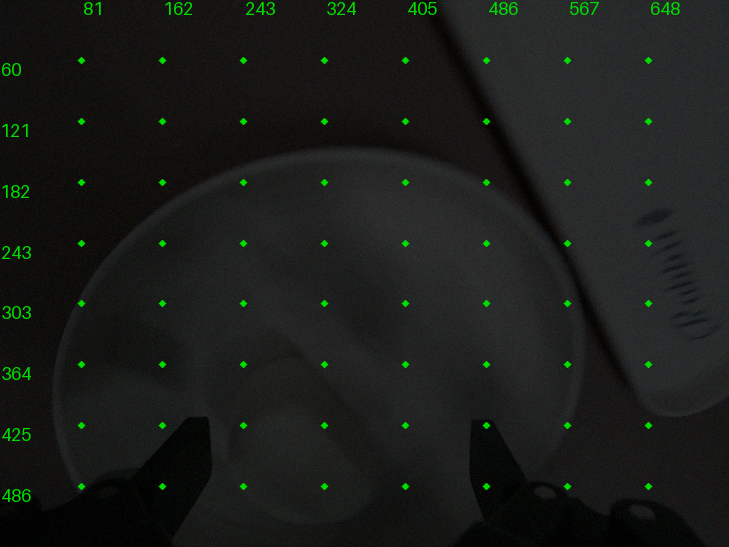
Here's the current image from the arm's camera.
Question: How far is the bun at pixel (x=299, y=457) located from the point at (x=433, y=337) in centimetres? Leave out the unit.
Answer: 7.4

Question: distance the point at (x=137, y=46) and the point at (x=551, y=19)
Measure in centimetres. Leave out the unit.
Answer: 13.6

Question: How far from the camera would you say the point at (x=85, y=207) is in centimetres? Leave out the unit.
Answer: 14.7

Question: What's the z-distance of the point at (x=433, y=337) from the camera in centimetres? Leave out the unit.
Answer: 19.2

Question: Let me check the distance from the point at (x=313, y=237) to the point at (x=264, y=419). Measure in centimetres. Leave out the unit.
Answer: 6.7

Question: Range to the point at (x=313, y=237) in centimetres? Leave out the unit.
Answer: 16.5

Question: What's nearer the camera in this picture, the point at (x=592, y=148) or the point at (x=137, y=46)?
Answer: point at (x=137, y=46)

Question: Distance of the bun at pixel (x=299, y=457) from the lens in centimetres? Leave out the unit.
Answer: 15.7

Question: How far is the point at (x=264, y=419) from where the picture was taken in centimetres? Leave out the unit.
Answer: 15.2

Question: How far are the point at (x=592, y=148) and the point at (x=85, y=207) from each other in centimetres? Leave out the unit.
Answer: 18.7

